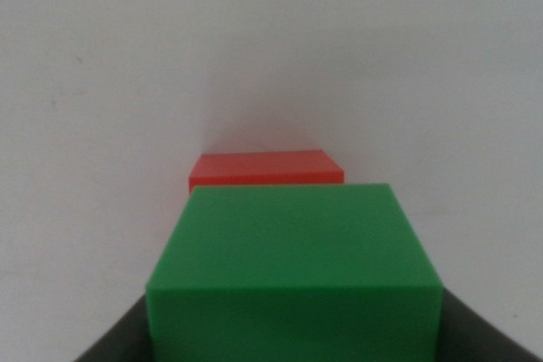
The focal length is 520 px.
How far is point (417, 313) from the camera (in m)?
0.10
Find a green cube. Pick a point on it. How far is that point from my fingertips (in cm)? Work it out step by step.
Where the fingertips would meet: at (297, 327), depth: about 11.9 cm
Green cube: at (295, 288), depth: about 9.5 cm
Forward = object depth - fingertip depth = 9.5 - 11.9 = -2.4 cm
Right of the fingertips: about -0.1 cm
Down from the fingertips: about -1.3 cm
Straight-line distance = sqrt(forward^2 + right^2 + down^2) = sqrt((-2.4)^2 + (-0.1)^2 + (-1.3)^2) = 2.7 cm
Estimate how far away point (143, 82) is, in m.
0.20
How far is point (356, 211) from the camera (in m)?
0.13
